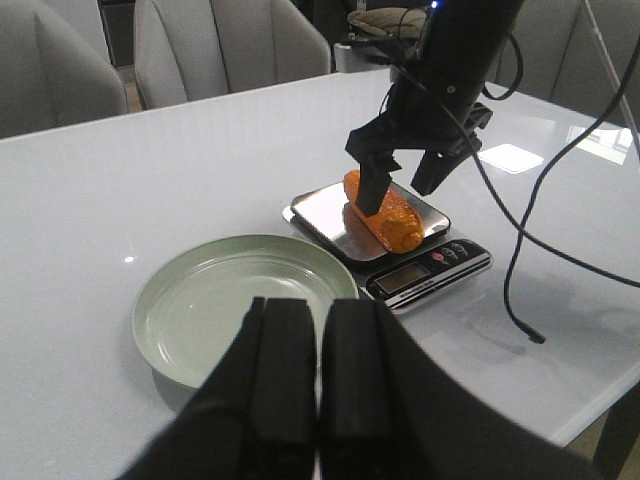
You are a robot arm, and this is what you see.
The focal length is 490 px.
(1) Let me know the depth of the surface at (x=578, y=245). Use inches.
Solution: 22.1
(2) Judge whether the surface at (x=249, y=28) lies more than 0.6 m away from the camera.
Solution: yes
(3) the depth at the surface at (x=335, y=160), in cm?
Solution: 73.3
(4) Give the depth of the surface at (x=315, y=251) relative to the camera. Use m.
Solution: 0.498
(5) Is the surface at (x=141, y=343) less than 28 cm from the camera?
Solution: no
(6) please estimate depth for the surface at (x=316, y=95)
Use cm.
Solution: 96.5
